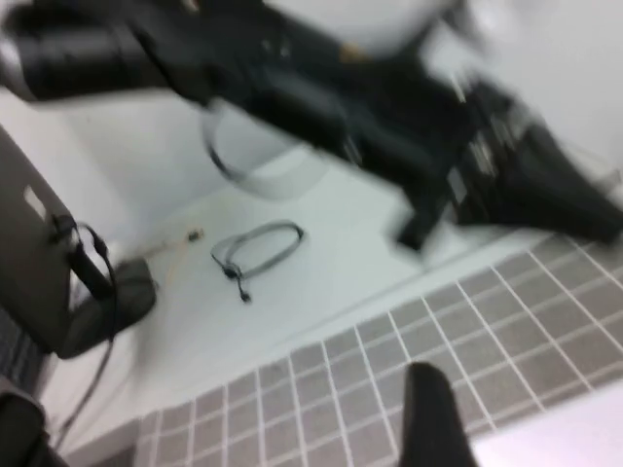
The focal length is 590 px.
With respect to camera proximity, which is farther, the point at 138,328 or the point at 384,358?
the point at 138,328

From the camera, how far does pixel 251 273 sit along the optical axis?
82.6 cm

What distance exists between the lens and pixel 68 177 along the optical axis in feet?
3.804

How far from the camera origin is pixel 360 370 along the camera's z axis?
1.835 ft

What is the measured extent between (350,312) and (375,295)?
0.108ft

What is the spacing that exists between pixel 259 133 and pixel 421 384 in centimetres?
107.6

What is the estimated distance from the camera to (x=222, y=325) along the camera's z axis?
755 millimetres

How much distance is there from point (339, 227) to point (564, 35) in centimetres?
35.7

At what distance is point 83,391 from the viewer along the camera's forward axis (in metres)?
0.795

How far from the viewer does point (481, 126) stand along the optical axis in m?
0.277

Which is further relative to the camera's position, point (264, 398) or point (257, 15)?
point (264, 398)

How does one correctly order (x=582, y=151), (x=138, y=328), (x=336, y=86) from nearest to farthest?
1. (x=336, y=86)
2. (x=582, y=151)
3. (x=138, y=328)

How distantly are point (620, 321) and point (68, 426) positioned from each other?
0.635m

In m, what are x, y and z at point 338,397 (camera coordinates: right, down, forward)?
(0.026, 0.140, 0.547)

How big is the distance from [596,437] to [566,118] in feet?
1.472

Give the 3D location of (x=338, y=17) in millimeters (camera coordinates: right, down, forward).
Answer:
(46, -376, 974)

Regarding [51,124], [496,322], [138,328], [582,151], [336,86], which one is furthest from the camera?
[51,124]

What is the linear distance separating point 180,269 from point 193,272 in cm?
4.7

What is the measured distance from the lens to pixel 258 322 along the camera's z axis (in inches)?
28.21

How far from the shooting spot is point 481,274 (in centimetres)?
57.9

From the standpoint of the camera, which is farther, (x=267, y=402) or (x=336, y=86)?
(x=267, y=402)

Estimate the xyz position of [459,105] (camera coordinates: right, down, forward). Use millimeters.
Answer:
(69, -65, 274)

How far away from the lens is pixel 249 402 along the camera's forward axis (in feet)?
1.989
